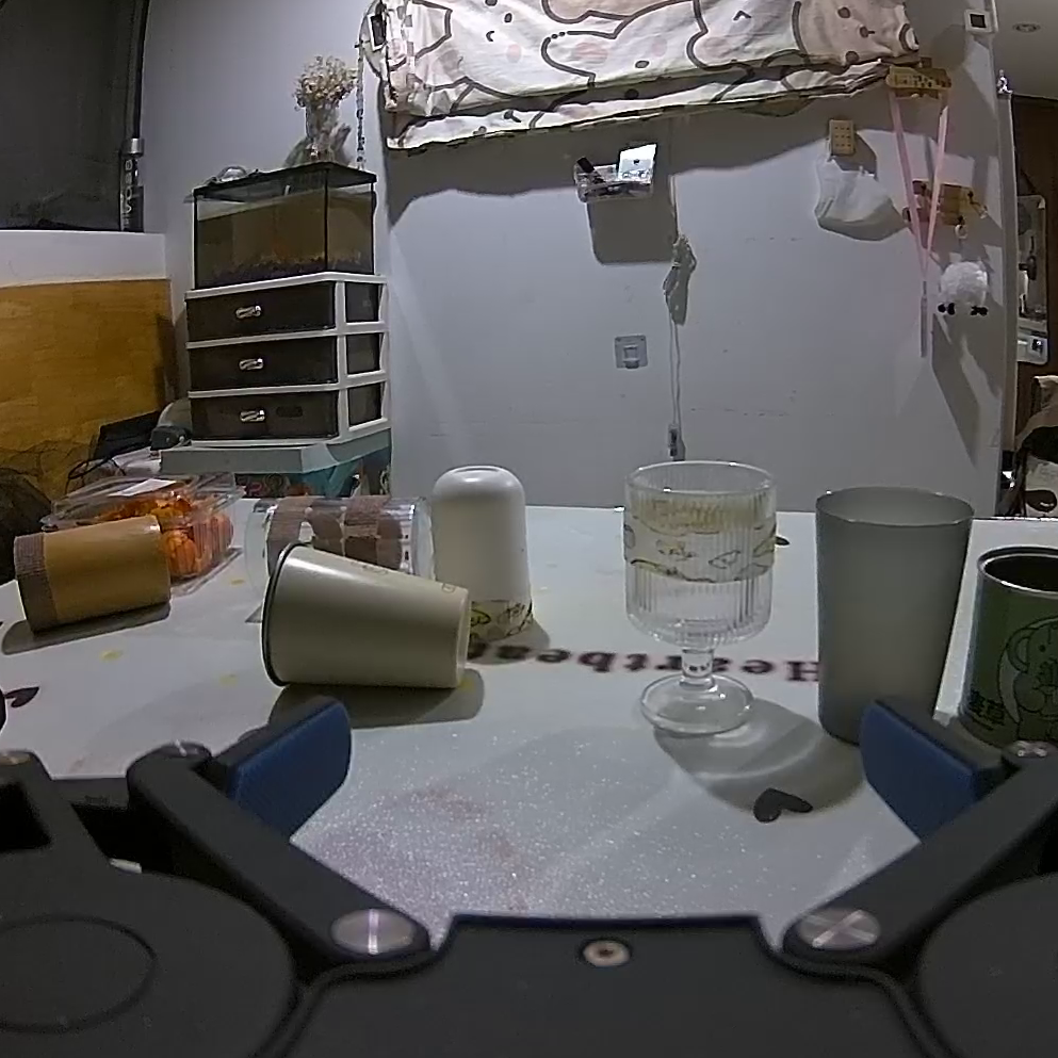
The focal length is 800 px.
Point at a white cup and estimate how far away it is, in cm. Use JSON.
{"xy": [343, 621], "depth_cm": 39.2}
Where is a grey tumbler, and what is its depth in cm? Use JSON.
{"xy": [889, 549], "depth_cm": 32.7}
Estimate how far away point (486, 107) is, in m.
1.249
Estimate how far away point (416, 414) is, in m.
1.452
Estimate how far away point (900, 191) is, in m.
1.183
